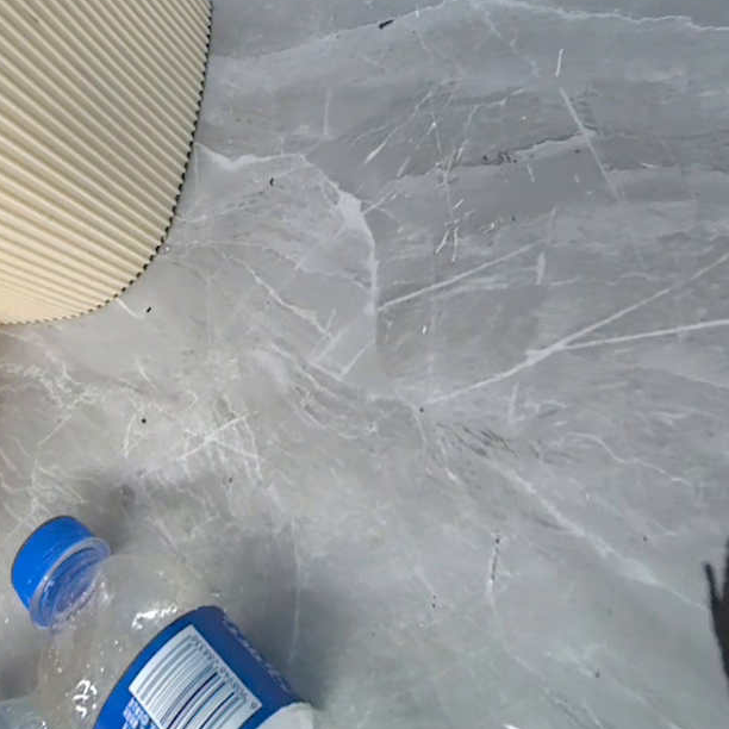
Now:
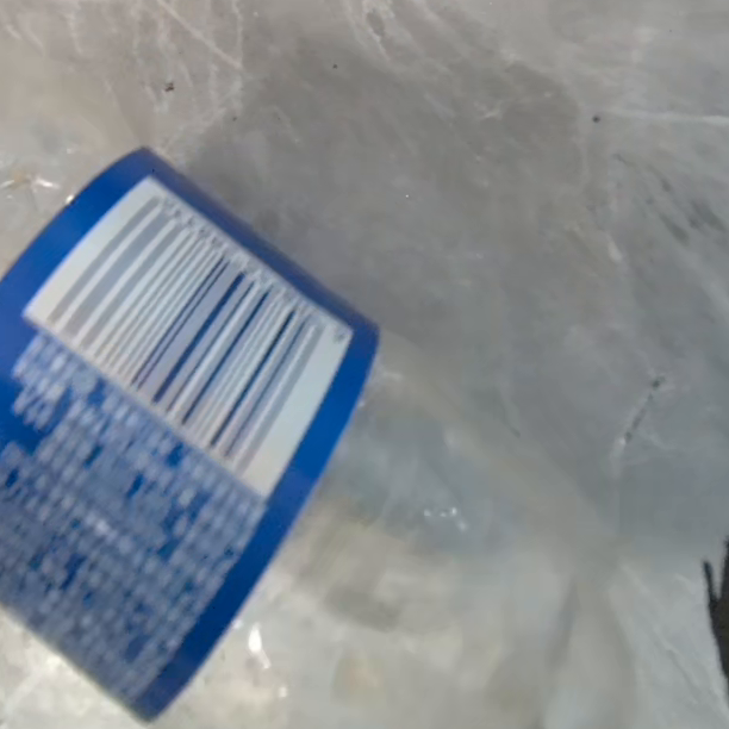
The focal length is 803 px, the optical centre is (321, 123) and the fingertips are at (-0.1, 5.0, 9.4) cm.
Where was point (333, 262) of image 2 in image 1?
[321, 537]
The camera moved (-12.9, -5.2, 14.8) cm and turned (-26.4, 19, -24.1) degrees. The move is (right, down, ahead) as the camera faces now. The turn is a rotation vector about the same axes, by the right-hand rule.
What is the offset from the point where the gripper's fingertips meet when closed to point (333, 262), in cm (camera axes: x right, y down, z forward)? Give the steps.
Same point in image 1: (321, 537)
Lens distortion: small
Corrected for the turn = (321, 537) rotated by (26.4, -19, 24.1) degrees = (-29, 68)
Disparity in x = -29 − 333 = -362 px
Pixels from centre = -29 − 321 = -350 px
Depth = (focal length × move right − pixels from centre × move ahead) / disparity = (803 × (-12.9) − (-350) × 14.8) / (-362) = (-10358.7 − (-5180)) / (-362) = -5178.7 / (-362) = 14.3 cm
Right of the camera ≈ 0.2 cm
Down from the camera ≈ 2.3 cm
From the fingertips = (right, down, depth) − fingertips = (0.2, 2.3, 14.3) − (-0.1, 5.0, 9.4) = (0.3, -2.7, 4.9) cm
Between the fingers? no
